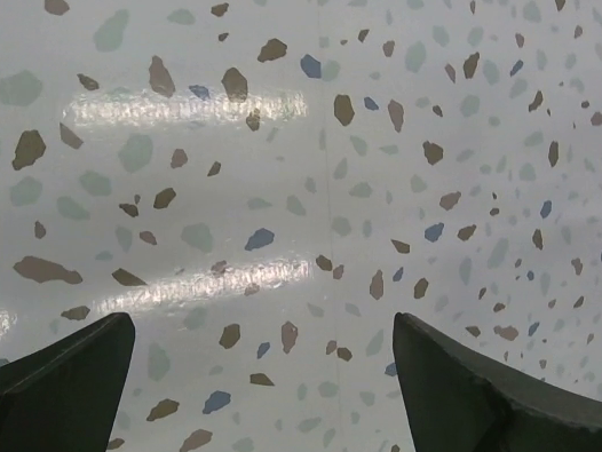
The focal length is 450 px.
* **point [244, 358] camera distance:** 27.1 centimetres
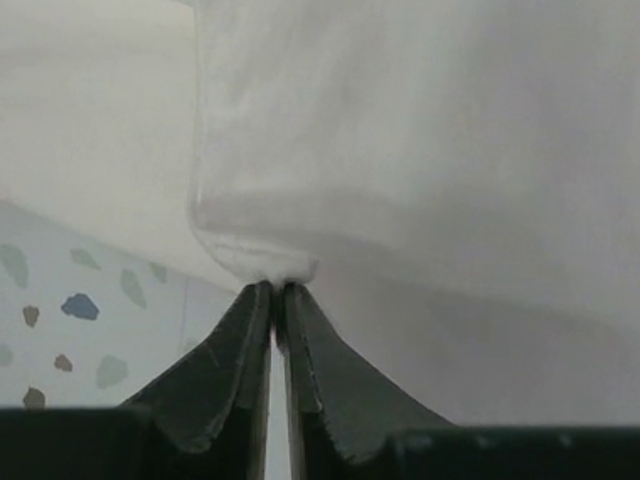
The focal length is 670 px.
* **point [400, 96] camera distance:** 18.1 centimetres
